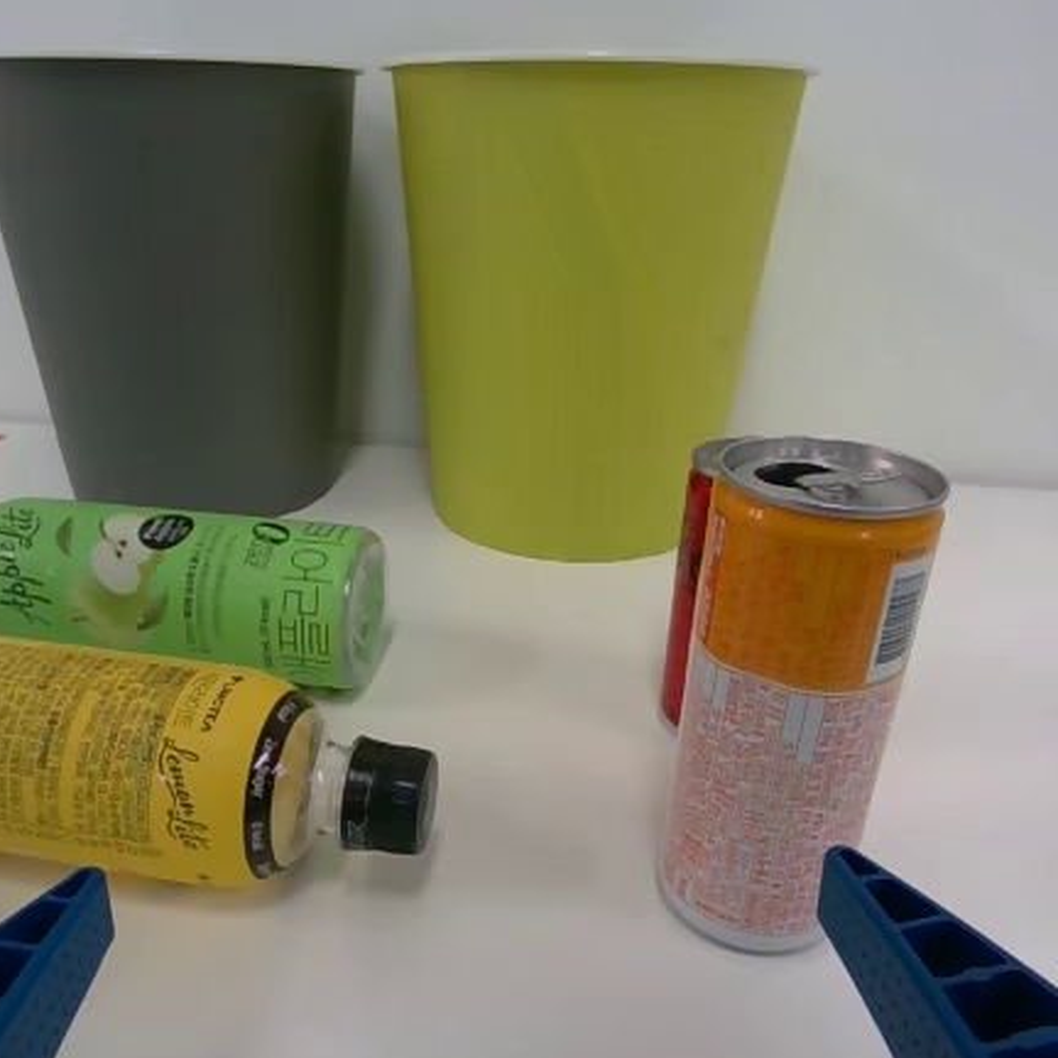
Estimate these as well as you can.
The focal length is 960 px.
Compared to 0.1 metres, is the orange can near 799,691 wider? Reply YES or NO.
NO
how big is the orange can near 799,691 lengthwise
Give it in m. Roughly is fine.
0.14 metres
How far is the yellow-label bottle near 113,755 from where the picture was taken in m? Roughly is fine.
0.26 metres
The orange can near 799,691 and the yellow-label bottle near 113,755: distance in m? Roughly is fine.
0.18 metres
